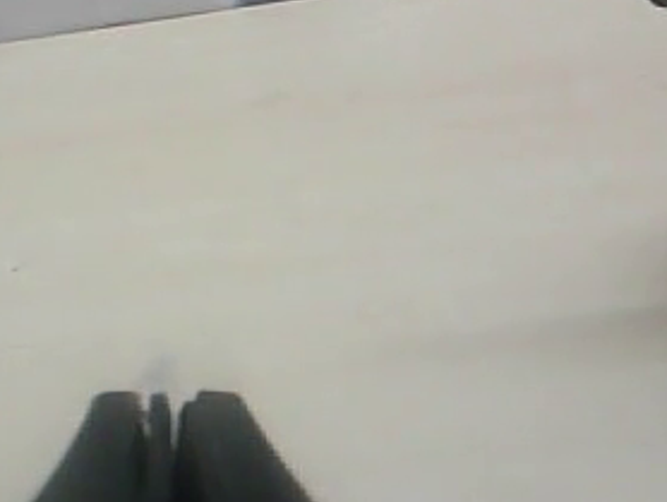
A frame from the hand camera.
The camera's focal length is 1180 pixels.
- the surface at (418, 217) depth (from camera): 0.48 metres.
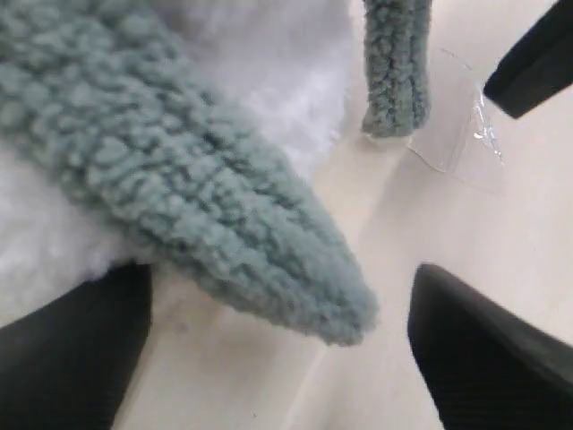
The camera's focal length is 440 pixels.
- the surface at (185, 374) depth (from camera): 0.16 metres.
